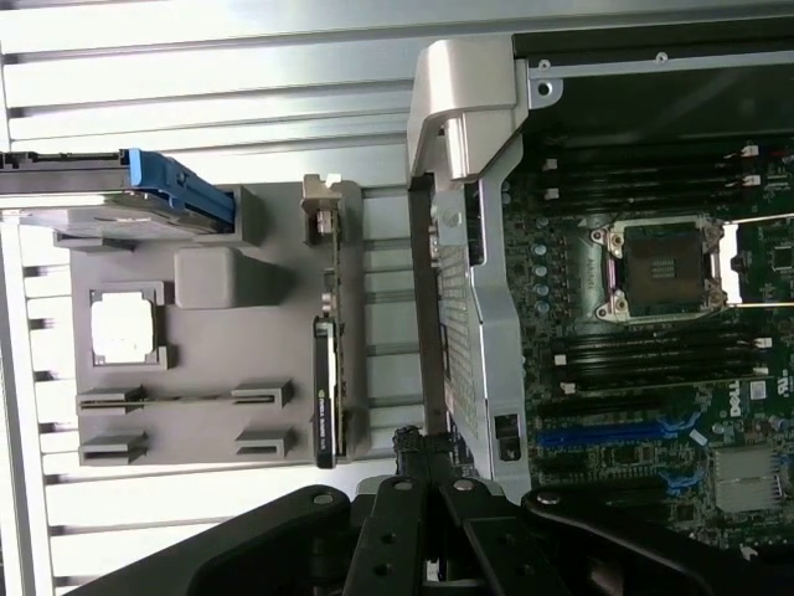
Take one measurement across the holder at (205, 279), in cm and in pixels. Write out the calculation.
Actual span: about 2.8 cm
Edge pixels: (234, 248), (237, 307)
Span in pixels = sqrt((237 - 234)^2 + (307 - 248)^2) = 59 px
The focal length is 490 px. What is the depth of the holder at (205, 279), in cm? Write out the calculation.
Distance from the camera = focal length * actual span / span in pixels = 490 * 2.8 / 59 = 23.3 cm
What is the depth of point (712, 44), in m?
0.203
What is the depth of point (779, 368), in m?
0.358
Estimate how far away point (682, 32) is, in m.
0.202
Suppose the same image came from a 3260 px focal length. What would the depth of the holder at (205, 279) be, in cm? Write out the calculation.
Distance from the camera = focal length * actual span / span in pixels = 3260 * 2.8 / 59 = 154.7 cm
